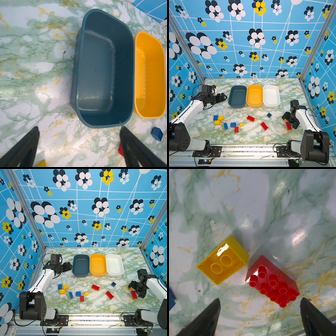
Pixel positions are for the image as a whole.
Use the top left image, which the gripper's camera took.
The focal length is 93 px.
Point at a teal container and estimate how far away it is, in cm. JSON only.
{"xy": [98, 65], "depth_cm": 27.8}
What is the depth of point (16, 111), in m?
0.186
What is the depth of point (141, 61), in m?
0.371
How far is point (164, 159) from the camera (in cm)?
39.3
